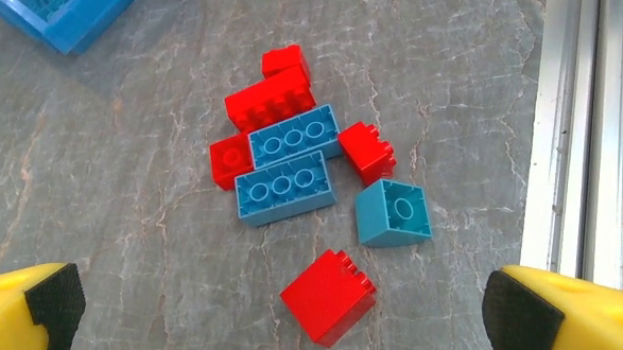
[request] Seen in the photo, is the light blue single-stud brick near (x=394, y=212) positioned left or right of the longer red brick near (x=269, y=102)?
[reply] Right.
[request] Quick check: is the red square brick near (x=328, y=296) to the right of the end effector? Yes or no?
[reply] Yes.
[request] Would a 10 cm advance along the gripper axis leave the fingertips short of the level of the small red brick near (x=366, y=152)? Yes or no?
[reply] Yes.
[request] Looking at the frame, which way is the red square brick near (x=328, y=296) from the longer red brick near (x=269, y=102), up or down?
[reply] Down.
[request] camera frame: the location of the small red brick near (x=366, y=152) relative to the longer red brick near (x=269, y=102), as left/right, up/down, forward/back distances?
[reply] Right 6.1 cm; down 3.4 cm; back 5.3 cm.
